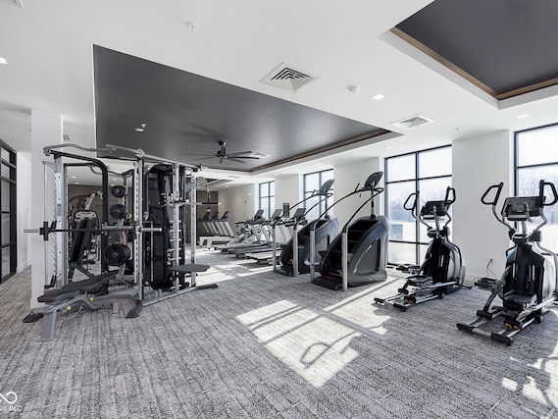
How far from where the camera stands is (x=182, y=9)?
7.30 feet

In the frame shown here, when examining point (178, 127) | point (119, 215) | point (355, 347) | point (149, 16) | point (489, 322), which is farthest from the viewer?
point (178, 127)

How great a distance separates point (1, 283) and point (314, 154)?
24.3 feet

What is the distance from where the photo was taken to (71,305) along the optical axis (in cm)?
373

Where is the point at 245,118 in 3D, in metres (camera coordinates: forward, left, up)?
(5.33, 0.60, 1.66)

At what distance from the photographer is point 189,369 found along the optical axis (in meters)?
2.47

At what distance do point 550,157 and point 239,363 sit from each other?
6.02 meters

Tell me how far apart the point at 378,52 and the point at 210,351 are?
10.8 feet

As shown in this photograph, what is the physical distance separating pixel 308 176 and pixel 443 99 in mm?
7448

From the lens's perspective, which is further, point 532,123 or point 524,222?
point 532,123

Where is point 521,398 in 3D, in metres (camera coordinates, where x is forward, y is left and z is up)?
(1.99, -1.71, -1.34)

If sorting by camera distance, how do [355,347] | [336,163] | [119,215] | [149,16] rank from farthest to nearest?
[336,163] → [119,215] → [355,347] → [149,16]

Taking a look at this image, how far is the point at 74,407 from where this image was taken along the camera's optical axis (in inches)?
79.6

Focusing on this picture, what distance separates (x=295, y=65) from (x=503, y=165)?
14.9ft

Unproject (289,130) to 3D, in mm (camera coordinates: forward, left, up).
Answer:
(6136, -237, 1654)

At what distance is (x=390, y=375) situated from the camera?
2.32m

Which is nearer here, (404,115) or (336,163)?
(404,115)

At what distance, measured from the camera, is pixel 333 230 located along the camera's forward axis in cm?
656

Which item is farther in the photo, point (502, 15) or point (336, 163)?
point (336, 163)

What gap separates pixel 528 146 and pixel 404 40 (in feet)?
13.4

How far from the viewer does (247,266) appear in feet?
24.4

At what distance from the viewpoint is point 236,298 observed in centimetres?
456

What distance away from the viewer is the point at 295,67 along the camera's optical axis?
3.11m
